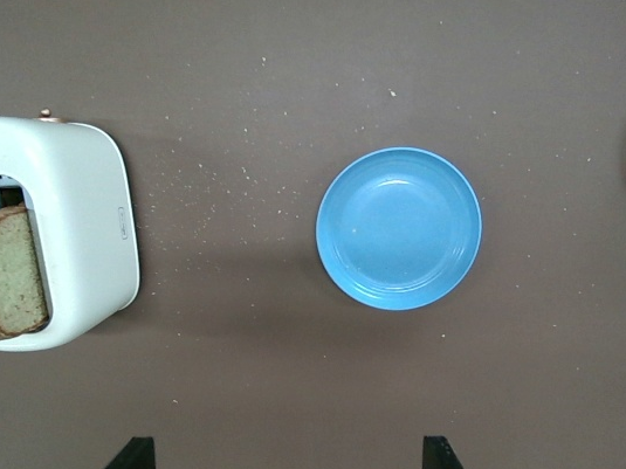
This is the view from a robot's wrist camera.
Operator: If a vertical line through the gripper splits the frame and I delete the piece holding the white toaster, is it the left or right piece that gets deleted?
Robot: left
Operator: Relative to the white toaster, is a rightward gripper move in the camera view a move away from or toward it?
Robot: away from
